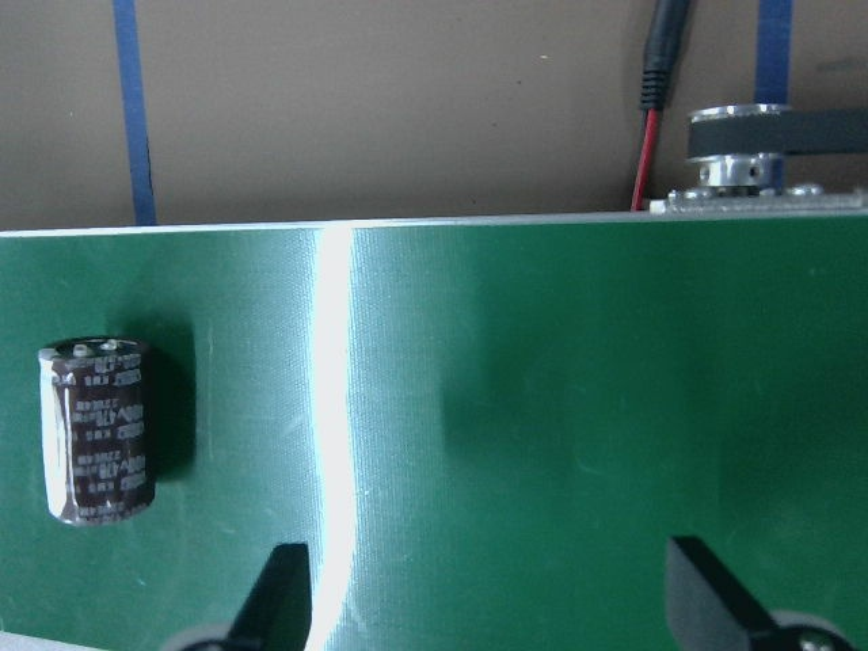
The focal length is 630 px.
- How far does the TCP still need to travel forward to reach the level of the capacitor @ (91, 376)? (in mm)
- 25 millimetres
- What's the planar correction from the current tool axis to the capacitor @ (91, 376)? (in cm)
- left: 11.2 centimetres, then up: 4.2 centimetres
